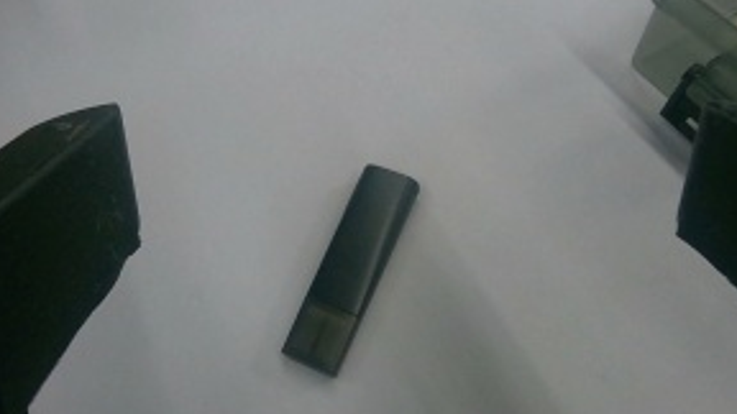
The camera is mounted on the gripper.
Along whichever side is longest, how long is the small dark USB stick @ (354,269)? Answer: My estimate is 6.0 centimeters.
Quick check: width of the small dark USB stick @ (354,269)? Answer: Best guess: 1.7 centimeters.
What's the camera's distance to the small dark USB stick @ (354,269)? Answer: It's about 15.8 centimeters away.
